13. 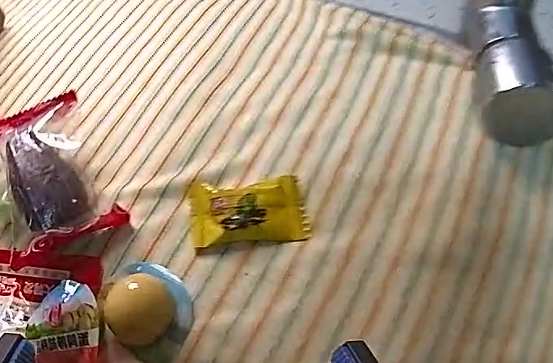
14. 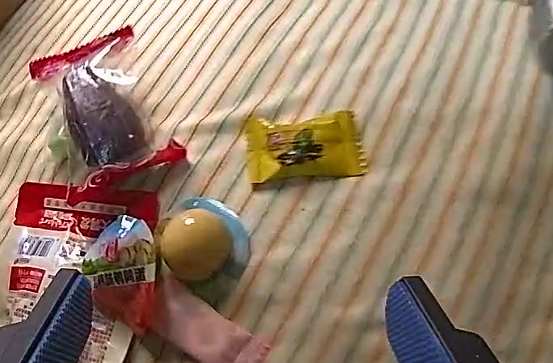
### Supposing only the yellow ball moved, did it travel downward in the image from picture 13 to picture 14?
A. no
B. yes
A

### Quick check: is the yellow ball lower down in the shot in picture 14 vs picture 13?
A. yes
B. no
B

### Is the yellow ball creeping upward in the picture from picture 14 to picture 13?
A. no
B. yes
A

